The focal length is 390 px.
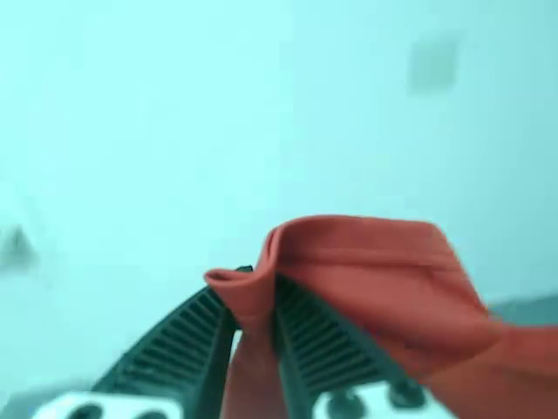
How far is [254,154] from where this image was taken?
0.511 m

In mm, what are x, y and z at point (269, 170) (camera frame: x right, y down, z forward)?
(-10, -52, 519)

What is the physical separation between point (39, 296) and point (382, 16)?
1.947ft

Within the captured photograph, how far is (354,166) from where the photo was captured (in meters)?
0.523

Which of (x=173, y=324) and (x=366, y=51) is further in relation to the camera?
(x=366, y=51)

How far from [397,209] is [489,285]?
0.197 meters

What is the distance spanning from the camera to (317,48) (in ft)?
1.540

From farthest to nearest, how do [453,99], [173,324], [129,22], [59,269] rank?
[59,269]
[453,99]
[129,22]
[173,324]

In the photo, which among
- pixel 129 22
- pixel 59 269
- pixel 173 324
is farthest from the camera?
pixel 59 269

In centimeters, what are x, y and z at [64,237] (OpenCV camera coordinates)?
(-29.0, 3.8, 53.8)

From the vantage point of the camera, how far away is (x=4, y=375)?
62.6 cm

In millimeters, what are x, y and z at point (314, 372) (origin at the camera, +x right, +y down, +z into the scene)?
(8, 36, 87)

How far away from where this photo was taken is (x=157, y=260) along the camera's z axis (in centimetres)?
55.9

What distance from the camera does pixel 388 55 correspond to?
476 millimetres

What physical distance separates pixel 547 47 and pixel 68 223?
25.42 inches

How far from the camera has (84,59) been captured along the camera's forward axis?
0.458 m

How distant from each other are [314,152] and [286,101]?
2.91 inches

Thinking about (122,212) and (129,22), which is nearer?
(129,22)

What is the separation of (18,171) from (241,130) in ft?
0.943

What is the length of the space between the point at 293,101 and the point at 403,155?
162 mm

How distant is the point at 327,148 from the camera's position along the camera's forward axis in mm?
513

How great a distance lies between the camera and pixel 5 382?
2.076 ft

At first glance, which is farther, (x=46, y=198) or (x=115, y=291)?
(x=115, y=291)
